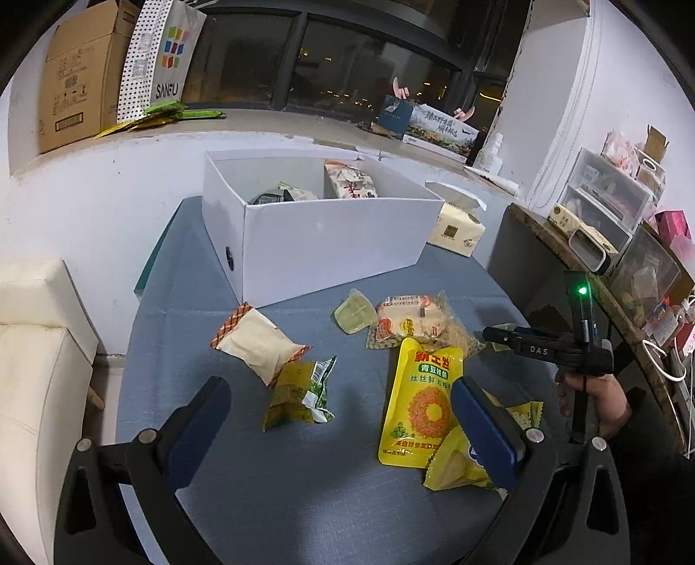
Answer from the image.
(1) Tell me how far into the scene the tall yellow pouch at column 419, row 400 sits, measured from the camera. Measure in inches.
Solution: 8.4 in
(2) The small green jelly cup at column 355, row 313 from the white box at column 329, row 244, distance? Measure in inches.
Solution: 3.0 in
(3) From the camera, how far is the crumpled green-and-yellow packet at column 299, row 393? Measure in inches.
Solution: 7.1 in
